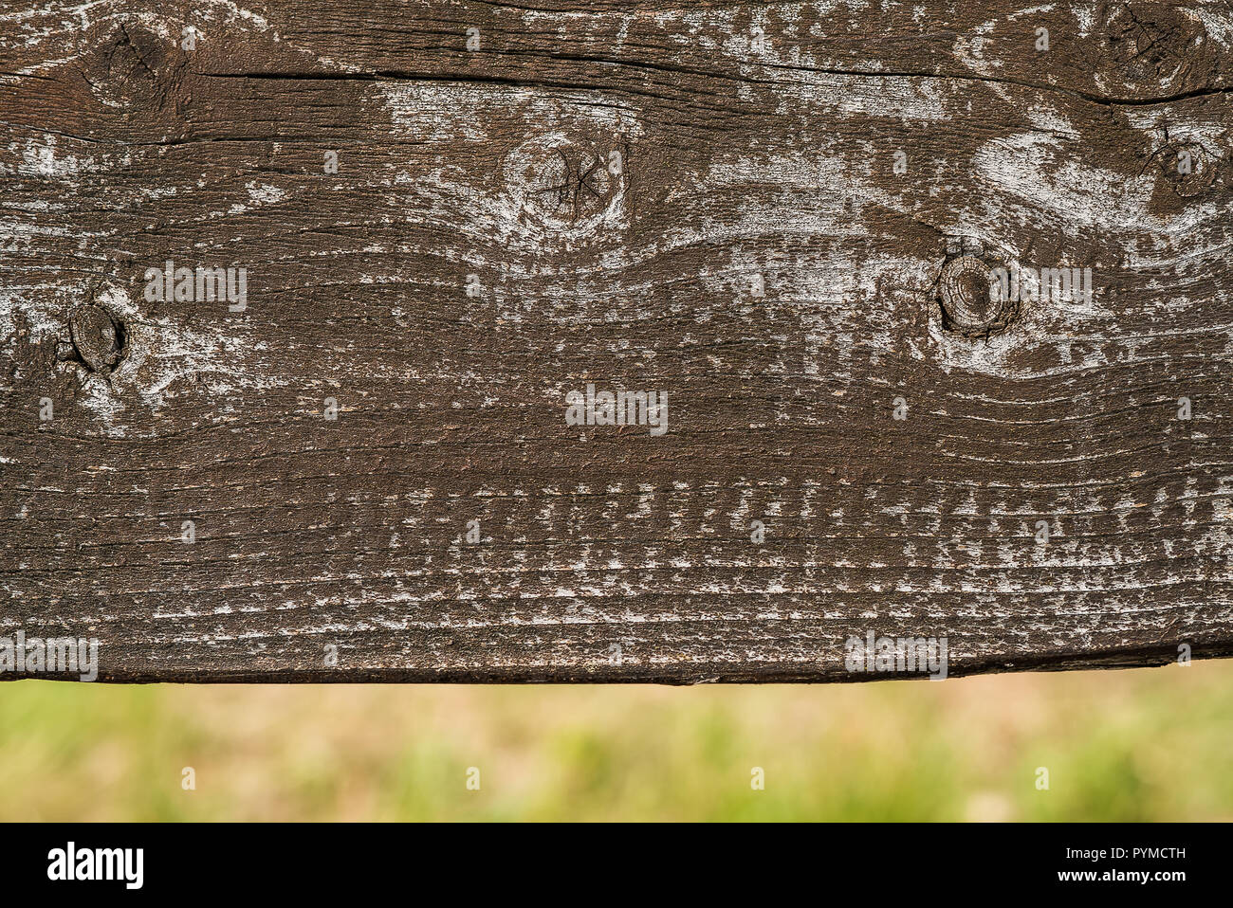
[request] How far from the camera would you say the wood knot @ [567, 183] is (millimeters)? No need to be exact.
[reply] Somewhere near 347 mm.
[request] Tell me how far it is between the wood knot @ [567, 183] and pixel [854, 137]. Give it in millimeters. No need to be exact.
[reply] ~65 mm
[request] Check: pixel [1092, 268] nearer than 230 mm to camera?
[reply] No.
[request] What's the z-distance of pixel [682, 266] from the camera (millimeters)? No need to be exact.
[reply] Looks like 349 mm.
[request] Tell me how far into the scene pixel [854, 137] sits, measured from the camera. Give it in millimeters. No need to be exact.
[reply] Around 350 mm.
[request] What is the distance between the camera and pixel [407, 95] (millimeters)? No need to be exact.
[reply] That's 348 mm.
